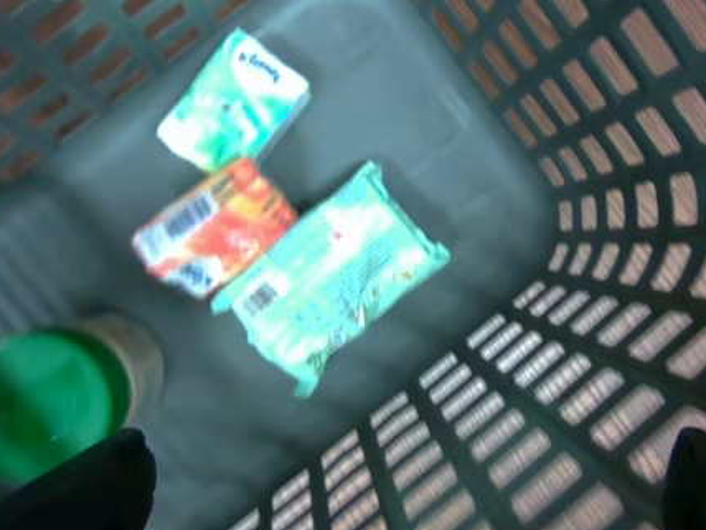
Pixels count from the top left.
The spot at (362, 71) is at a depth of 32.9 cm.
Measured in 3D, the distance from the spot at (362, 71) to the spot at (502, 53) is 8.9 cm.
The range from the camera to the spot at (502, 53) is 27.8 cm.
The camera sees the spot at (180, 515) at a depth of 33.0 cm.
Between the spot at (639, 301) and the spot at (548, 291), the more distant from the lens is the spot at (548, 291).
